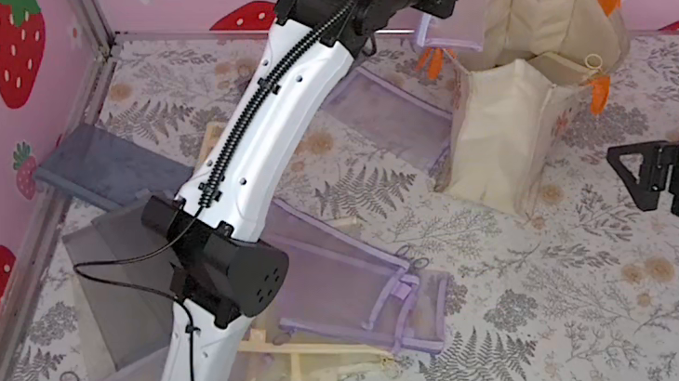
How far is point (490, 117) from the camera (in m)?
0.913
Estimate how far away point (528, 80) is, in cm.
87.4
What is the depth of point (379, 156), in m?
1.075
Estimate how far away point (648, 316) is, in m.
0.909
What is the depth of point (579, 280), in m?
0.942
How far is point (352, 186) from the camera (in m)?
1.036
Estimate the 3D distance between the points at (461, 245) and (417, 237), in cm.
6.5
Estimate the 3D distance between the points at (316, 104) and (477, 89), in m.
0.347
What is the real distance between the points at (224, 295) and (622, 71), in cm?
86.1
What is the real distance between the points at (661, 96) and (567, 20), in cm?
22.0
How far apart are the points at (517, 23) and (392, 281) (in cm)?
46.8
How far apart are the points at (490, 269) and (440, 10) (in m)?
0.416
